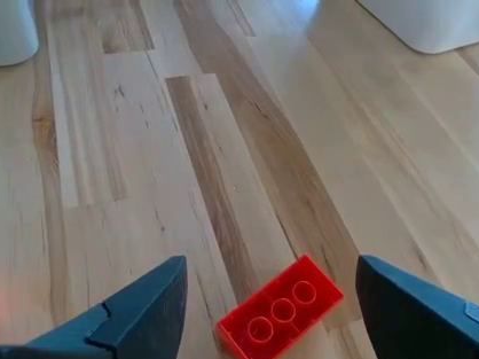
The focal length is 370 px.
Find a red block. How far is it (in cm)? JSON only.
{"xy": [268, 322], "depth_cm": 18.5}
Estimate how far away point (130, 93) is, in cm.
29.4
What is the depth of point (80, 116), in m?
0.274
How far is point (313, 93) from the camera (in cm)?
32.0
